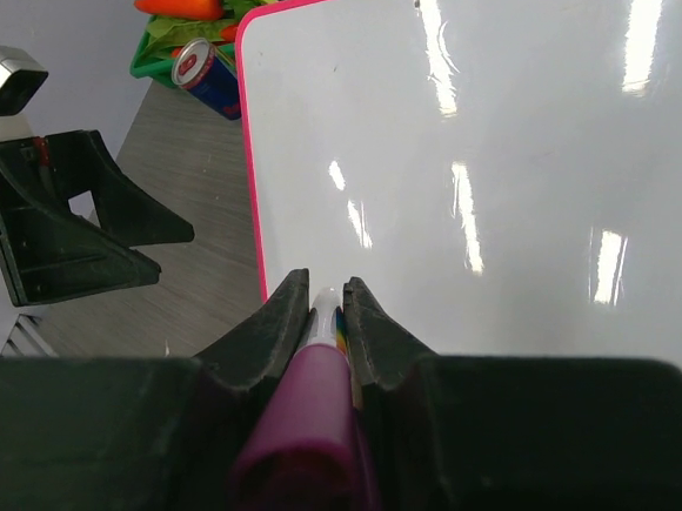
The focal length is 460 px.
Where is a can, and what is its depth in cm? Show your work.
Pixel: (199, 73)
Endpoints: (200, 100), (224, 63)
Size in the image = √((224 − 200)² + (100 − 63)²) = 44 px
Actual size ≈ 4.3 cm
Distance from the camera = focal length × actual size ÷ size in the image = 460 × 4.3 ÷ 44 = 45.0 cm
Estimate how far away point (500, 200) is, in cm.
22.2
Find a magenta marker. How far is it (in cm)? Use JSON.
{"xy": [303, 458], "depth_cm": 6.0}
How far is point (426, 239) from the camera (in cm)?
25.6
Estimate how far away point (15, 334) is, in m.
0.74
